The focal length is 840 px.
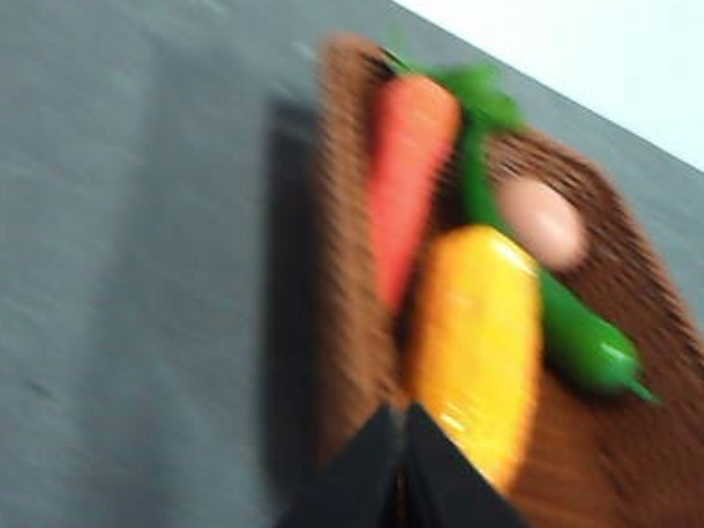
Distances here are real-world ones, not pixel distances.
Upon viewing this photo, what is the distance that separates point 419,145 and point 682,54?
53.5cm

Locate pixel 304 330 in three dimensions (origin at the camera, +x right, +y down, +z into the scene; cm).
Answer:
(-1.9, 2.7, 34.3)

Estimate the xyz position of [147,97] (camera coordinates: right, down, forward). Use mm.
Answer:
(-98, -81, 409)

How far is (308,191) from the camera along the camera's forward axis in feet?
1.385

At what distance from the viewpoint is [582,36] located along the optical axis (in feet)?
2.566

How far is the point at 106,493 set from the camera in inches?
9.67

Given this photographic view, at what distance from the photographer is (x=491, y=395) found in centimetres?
28.2

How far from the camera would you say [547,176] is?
0.482 metres

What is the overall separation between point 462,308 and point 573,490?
0.094 metres

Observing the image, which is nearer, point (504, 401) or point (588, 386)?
point (504, 401)

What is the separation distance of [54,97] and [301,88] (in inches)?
6.74

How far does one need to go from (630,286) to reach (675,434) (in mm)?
91

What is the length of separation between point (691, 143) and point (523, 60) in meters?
0.219

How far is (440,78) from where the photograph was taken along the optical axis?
1.424 feet

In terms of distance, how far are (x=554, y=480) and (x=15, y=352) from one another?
0.206 metres

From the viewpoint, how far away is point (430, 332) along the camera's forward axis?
30.4cm

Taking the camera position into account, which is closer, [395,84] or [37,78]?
[37,78]

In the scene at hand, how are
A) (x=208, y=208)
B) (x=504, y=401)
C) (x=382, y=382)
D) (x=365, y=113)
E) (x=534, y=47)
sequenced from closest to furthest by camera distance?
(x=382, y=382) → (x=504, y=401) → (x=208, y=208) → (x=365, y=113) → (x=534, y=47)

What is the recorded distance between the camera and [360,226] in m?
0.293

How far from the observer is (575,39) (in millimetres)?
783

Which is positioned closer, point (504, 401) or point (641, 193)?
point (504, 401)

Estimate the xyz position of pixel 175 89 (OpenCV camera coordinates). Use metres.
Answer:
(-0.089, -0.088, 0.427)

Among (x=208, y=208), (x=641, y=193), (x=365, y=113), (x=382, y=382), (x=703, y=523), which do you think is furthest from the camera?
(x=641, y=193)
